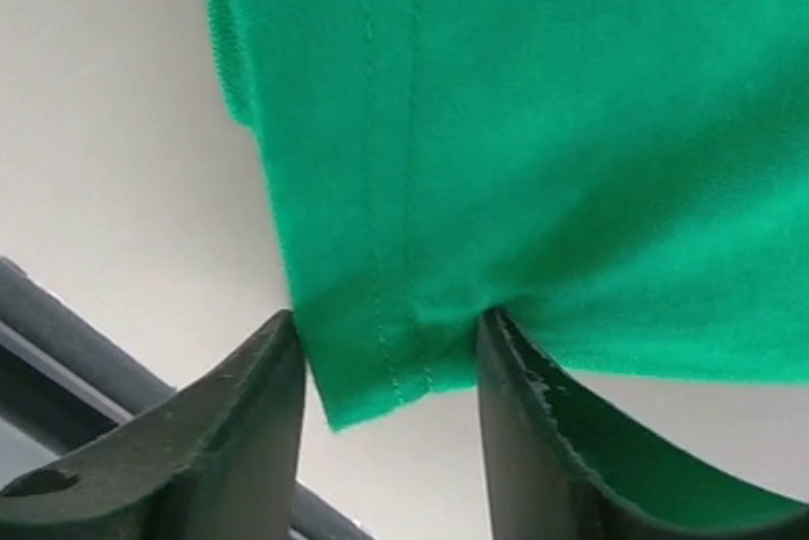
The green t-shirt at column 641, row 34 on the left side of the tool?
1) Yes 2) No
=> 2
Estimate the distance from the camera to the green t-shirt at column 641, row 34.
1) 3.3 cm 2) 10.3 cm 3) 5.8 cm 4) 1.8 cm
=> 2
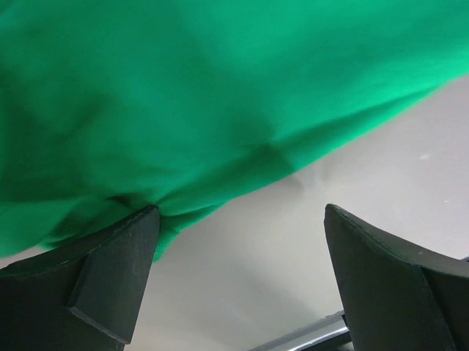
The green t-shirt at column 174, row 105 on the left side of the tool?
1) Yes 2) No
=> 1
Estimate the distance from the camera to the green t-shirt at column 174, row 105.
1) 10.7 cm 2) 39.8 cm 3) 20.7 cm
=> 1
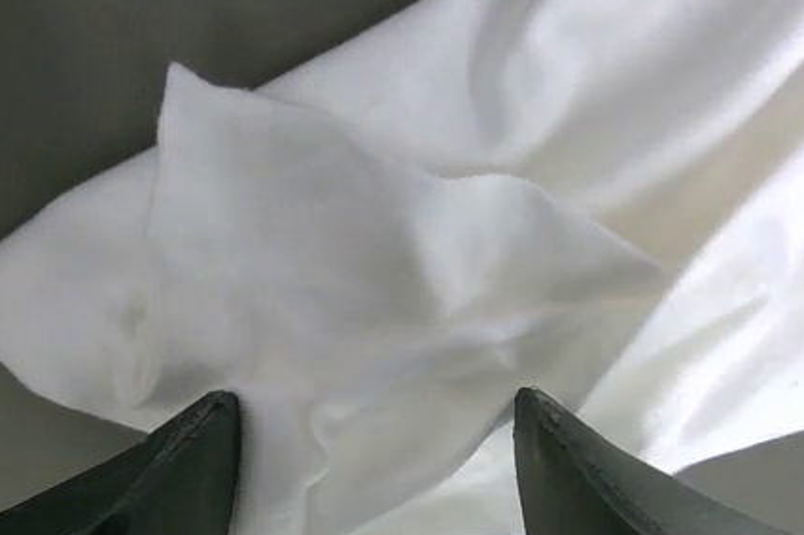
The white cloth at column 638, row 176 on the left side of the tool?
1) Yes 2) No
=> 2
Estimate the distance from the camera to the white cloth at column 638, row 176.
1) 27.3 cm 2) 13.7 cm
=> 2
